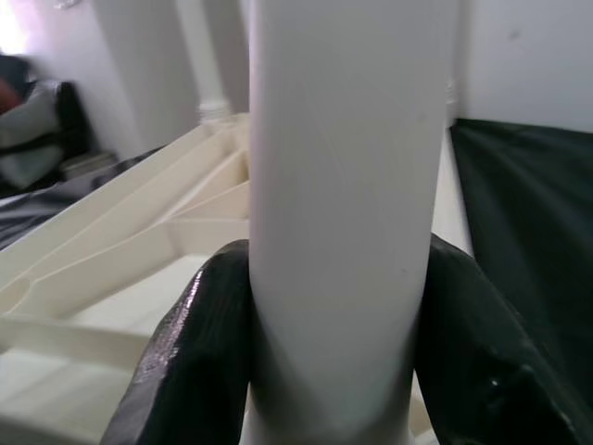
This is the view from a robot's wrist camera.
- Checking: how far is the spot at (236, 328) from the spot at (419, 137)?
A. 9 centimeters
B. 4 centimeters
C. 19 centimeters
D. 2 centimeters
- B
- Give me the depth of the spot at (386, 402).
A. 14 centimeters
B. 7 centimeters
- B
- How far into the scene is the spot at (467, 324), counting from the camera?
A. 6 centimeters
B. 2 centimeters
C. 1 centimeter
D. 3 centimeters
- A
- Are the camera and the spot at (419, 137) more than 7.9 centimeters apart?
A. Yes
B. No
- B
- I want to know how far the spot at (236, 328) is from the camera.
A. 6 centimeters
B. 13 centimeters
- A
- Tell me the distance between the camera and the spot at (332, 408).
A. 3 centimeters
B. 13 centimeters
C. 7 centimeters
- C
- How much distance separates the camera from the spot at (170, 327)?
A. 6 centimeters
B. 13 centimeters
- A
- need distance the spot at (467, 324) to the spot at (332, 408)
Measure in cm. A rough figure will do.
- 3 centimeters
